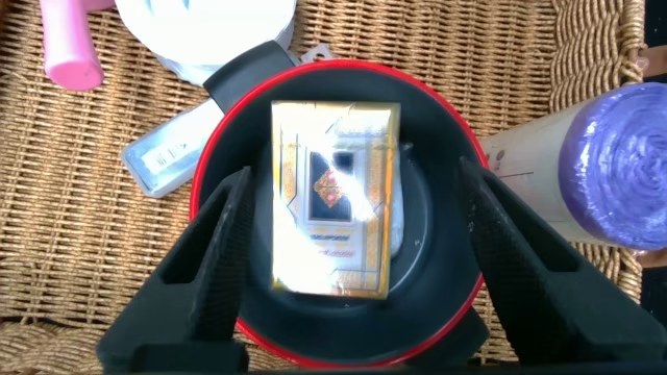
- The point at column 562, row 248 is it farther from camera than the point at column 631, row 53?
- No.
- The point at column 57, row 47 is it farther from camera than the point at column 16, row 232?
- No.
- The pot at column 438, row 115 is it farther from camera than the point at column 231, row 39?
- No.
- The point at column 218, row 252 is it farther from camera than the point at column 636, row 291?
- No.
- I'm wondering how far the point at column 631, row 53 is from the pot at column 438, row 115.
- 5.3 inches.
